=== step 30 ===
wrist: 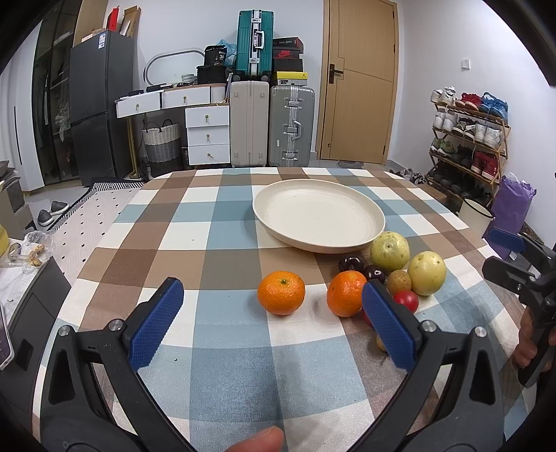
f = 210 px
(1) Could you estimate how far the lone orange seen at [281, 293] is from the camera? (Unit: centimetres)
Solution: 16.6
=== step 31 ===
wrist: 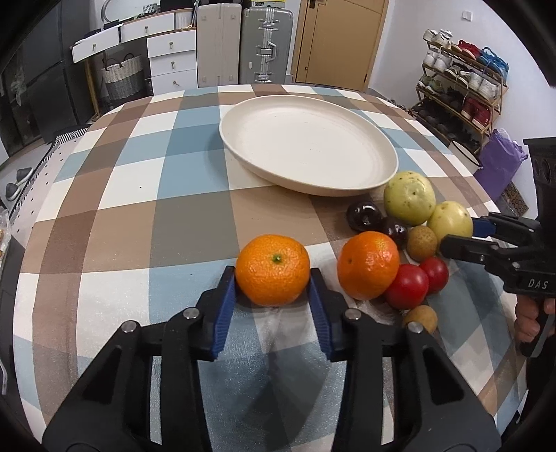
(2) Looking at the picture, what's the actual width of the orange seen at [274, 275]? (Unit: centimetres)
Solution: 3.9
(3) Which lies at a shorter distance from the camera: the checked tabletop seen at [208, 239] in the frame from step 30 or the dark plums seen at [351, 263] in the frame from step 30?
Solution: dark plums
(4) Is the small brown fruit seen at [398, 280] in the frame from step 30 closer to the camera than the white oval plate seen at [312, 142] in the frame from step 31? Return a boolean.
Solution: true
